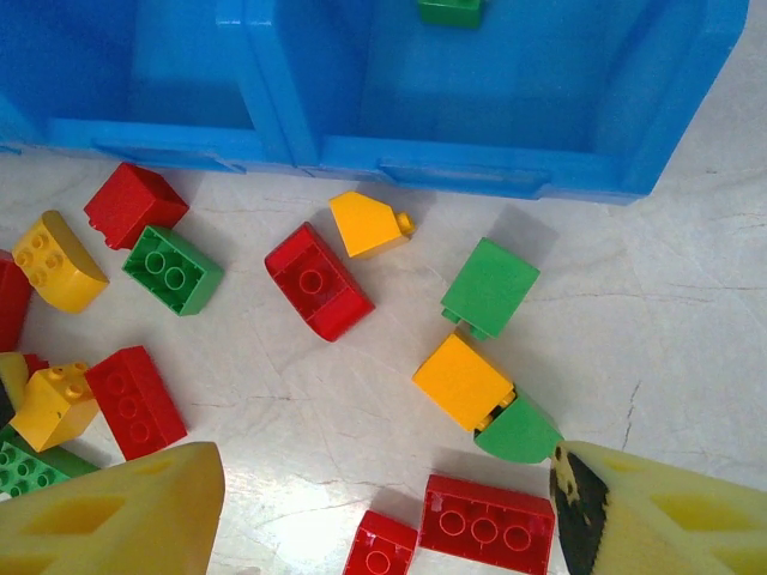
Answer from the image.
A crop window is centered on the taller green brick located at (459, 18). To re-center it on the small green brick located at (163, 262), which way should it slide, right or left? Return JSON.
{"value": "left"}

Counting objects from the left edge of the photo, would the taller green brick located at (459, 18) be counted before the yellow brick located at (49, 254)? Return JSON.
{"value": "no"}

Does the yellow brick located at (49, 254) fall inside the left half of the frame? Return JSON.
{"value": "yes"}

